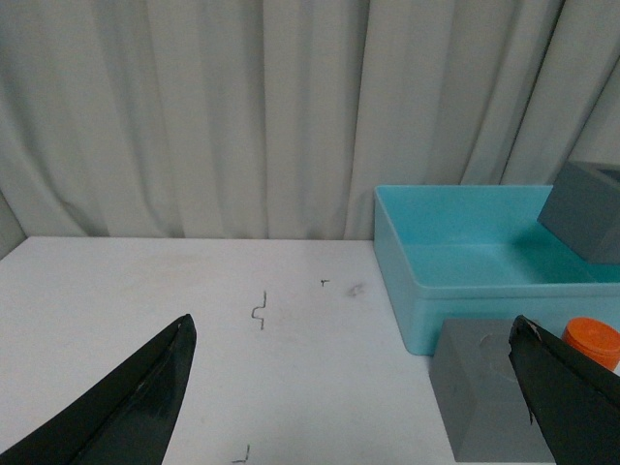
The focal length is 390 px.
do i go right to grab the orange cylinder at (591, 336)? yes
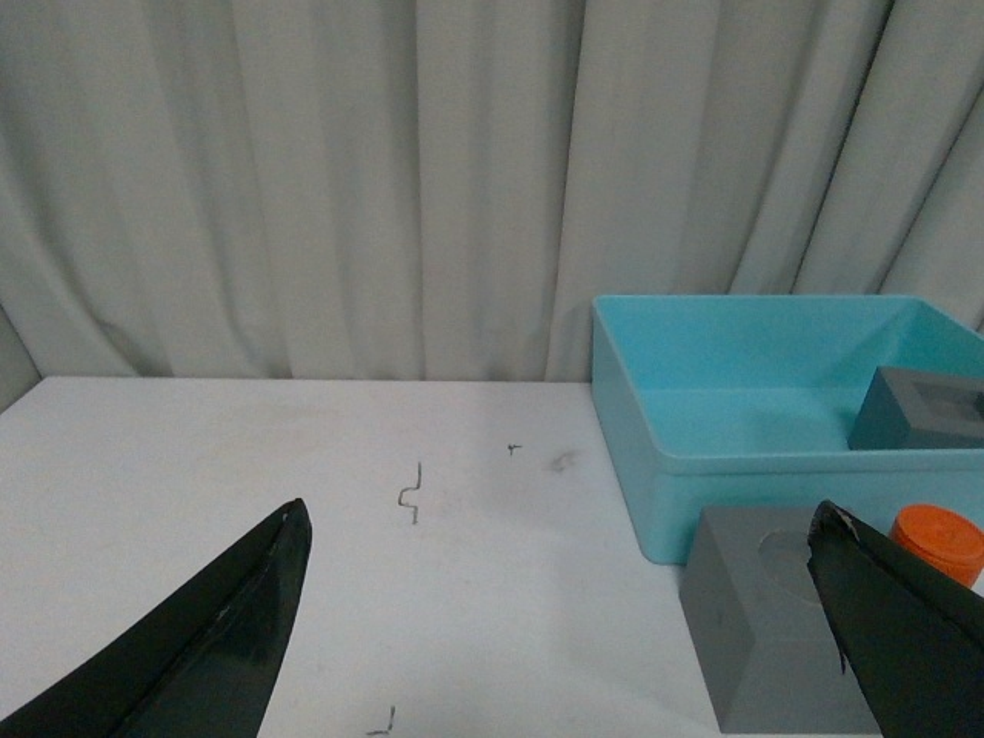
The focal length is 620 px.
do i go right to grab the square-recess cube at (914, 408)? yes
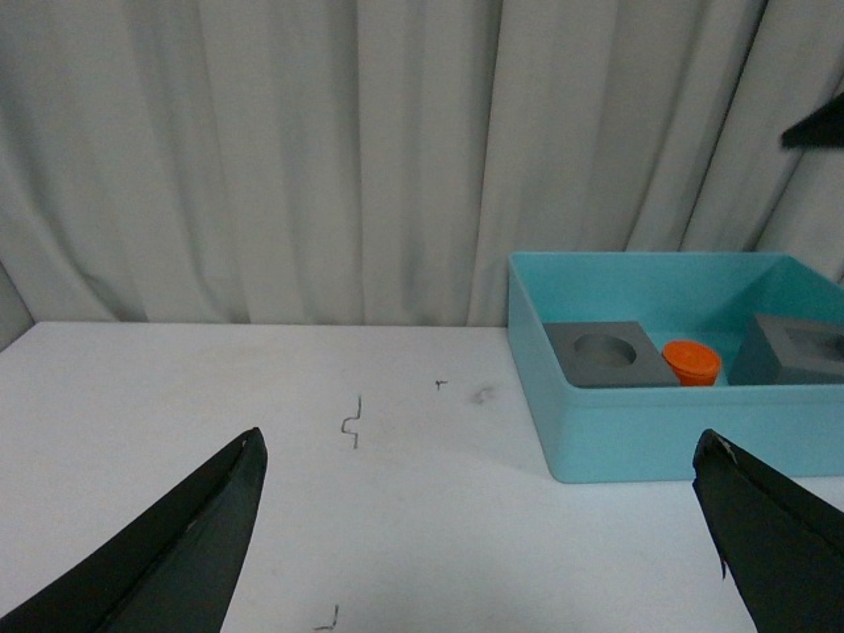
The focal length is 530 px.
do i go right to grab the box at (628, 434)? yes
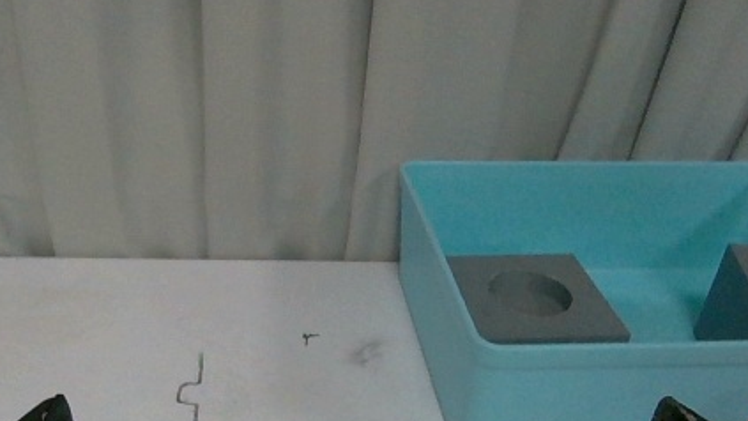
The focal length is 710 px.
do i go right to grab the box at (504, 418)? yes
